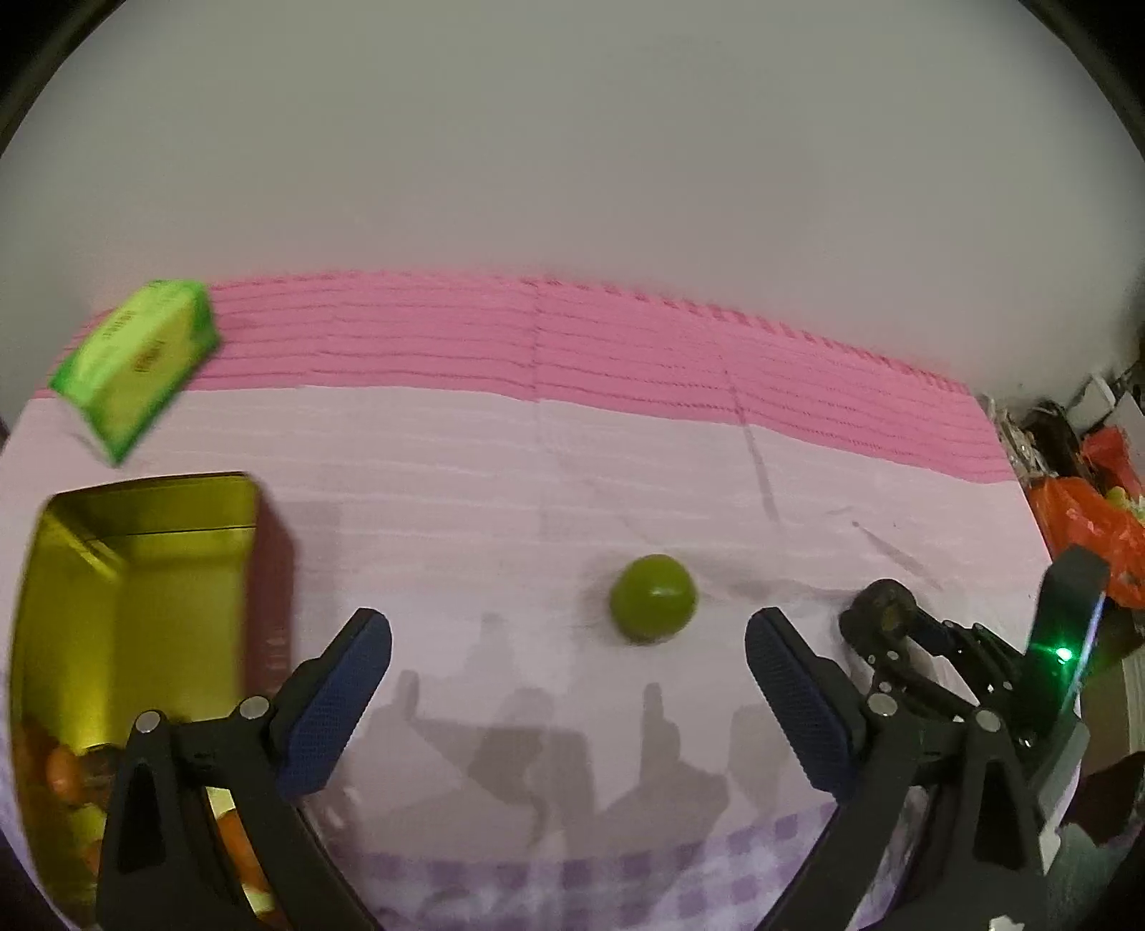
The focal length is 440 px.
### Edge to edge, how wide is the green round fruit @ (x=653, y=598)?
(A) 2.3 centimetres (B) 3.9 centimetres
(B)

